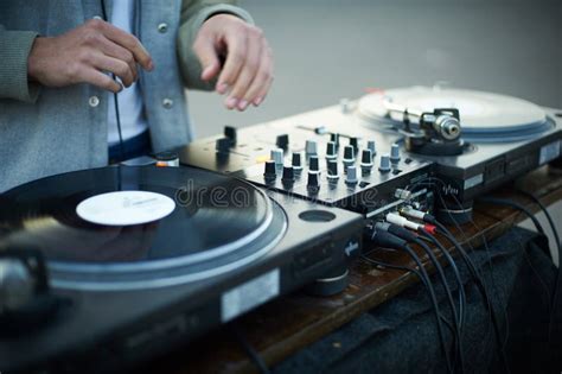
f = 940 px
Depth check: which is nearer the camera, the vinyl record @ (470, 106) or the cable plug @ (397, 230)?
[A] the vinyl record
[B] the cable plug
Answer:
B
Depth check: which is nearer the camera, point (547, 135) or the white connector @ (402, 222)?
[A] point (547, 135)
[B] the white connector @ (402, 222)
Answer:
B
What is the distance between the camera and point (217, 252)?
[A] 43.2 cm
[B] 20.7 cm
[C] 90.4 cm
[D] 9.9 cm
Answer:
C
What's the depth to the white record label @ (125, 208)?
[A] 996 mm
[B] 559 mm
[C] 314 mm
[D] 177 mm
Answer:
A
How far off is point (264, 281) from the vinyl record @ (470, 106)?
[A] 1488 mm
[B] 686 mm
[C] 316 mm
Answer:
B
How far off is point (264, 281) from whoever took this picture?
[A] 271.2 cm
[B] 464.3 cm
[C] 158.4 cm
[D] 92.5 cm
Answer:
D
